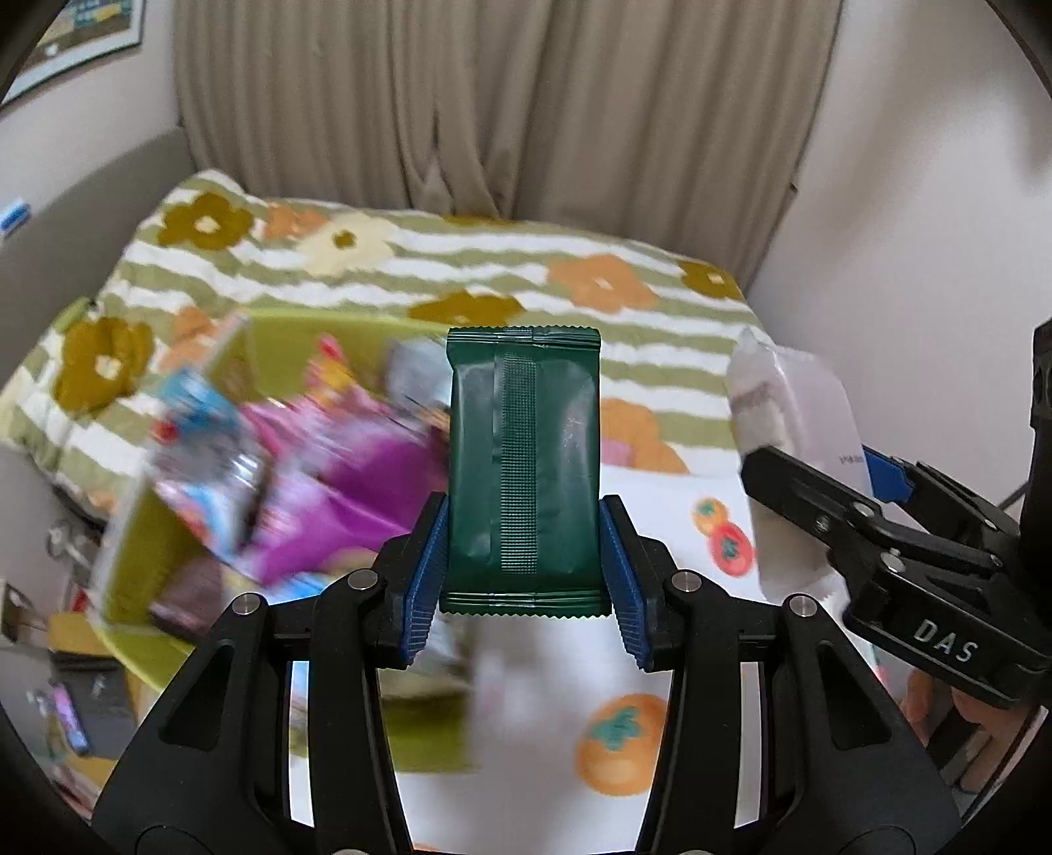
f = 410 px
> Does the dark green snack packet measure wider than 80 mm? Yes or no?
no
> The yellow-green box located at (263, 342) is the destination. Which way should the dark green snack packet be pushed: left or right?
left
> In comparison to the dark green snack packet, how is the yellow-green box located at (263, 342) placed relative to the camera: farther or closer?
farther
